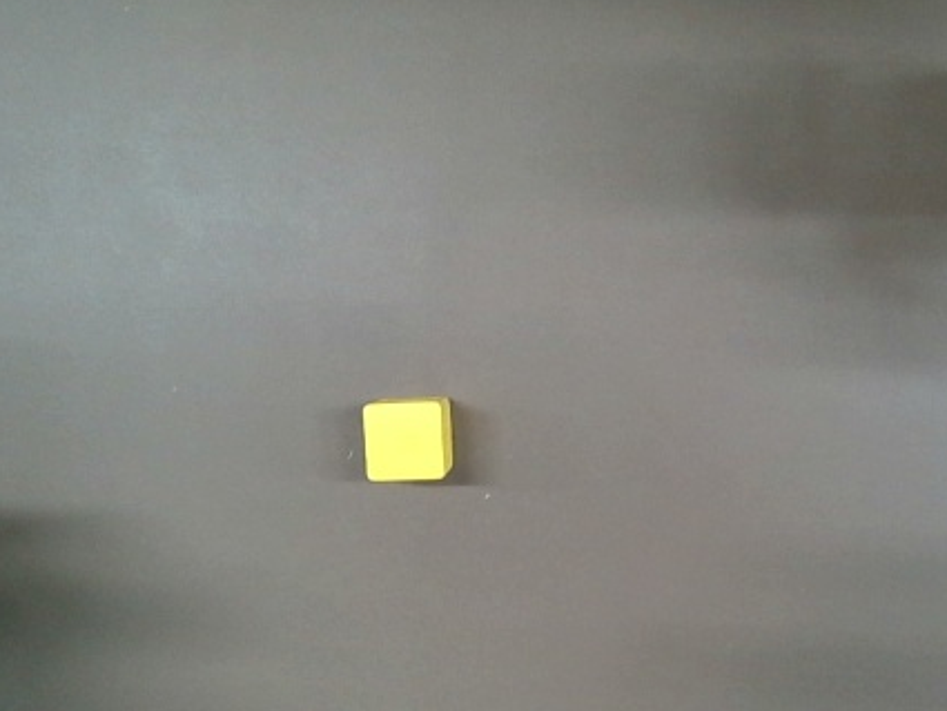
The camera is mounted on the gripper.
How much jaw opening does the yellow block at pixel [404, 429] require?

about 0.054 m

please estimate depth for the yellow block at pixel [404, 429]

about 0.543 m

